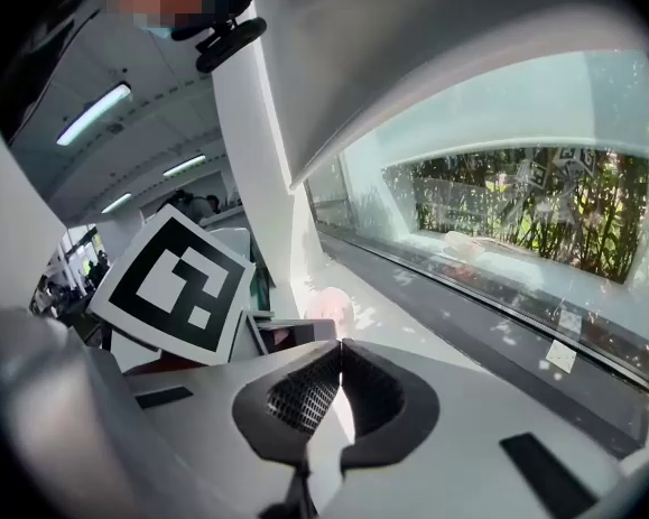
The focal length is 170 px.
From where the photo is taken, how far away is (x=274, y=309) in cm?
50.1

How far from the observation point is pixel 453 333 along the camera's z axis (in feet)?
0.69

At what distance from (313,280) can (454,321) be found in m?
0.45

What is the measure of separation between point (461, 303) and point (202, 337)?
0.33m

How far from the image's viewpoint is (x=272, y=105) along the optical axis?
0.42 m

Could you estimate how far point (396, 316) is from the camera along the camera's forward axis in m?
0.33

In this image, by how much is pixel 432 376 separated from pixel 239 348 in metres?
0.10

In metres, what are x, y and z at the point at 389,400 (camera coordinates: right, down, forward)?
(0.028, 0.063, 0.060)

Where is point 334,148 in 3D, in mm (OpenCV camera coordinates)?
(10, -123, 167)

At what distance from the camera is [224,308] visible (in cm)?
8.2

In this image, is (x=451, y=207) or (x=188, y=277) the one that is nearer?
(x=188, y=277)

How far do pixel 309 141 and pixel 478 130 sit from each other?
0.38 meters

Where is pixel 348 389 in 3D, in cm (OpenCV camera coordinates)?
(1.4, 8.5, 9.4)

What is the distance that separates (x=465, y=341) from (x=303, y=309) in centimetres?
37.5

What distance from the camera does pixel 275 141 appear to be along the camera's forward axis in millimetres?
482

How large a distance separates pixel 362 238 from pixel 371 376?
0.66m

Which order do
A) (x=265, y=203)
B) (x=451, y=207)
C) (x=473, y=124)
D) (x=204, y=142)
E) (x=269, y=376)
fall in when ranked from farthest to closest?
1. (x=204, y=142)
2. (x=265, y=203)
3. (x=451, y=207)
4. (x=473, y=124)
5. (x=269, y=376)

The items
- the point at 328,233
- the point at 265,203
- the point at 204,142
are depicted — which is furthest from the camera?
the point at 204,142

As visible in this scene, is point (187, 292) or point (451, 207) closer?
point (187, 292)

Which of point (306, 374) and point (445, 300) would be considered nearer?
point (306, 374)

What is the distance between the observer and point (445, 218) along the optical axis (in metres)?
0.45

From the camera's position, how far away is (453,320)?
0.21 metres

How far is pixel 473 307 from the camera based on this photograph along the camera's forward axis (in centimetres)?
21.3
